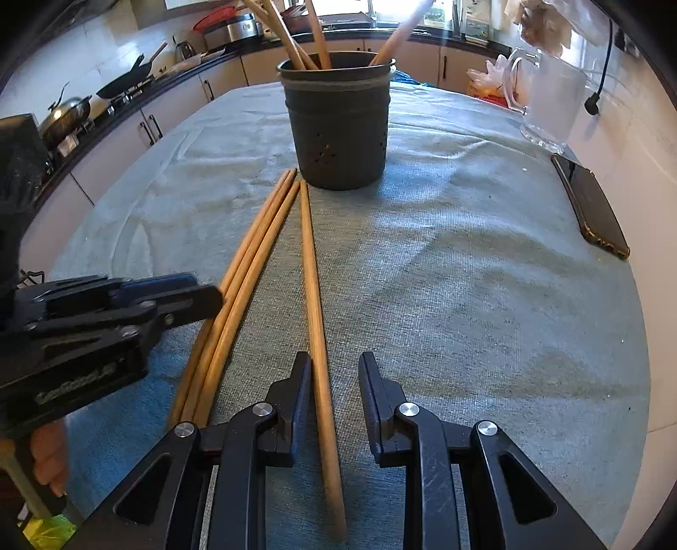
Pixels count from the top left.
Quick one: depth of point x=238, y=318?
[a] 25.5 centimetres
[b] 14.3 centimetres
[c] 8.0 centimetres
[b] 14.3 centimetres

i need the depth for point x=154, y=224
[a] 144.8 centimetres
[b] 39.2 centimetres
[c] 20.4 centimetres
[d] 75.3 centimetres
[c] 20.4 centimetres

Say which is nearer to the lens: point x=224, y=99 or point x=308, y=428.
[a] point x=224, y=99
[b] point x=308, y=428
[b] point x=308, y=428

How far is point x=477, y=400 from me, looking through this camera?
[a] 5.5 centimetres
[b] 22.4 centimetres
[c] 11.1 centimetres
[c] 11.1 centimetres

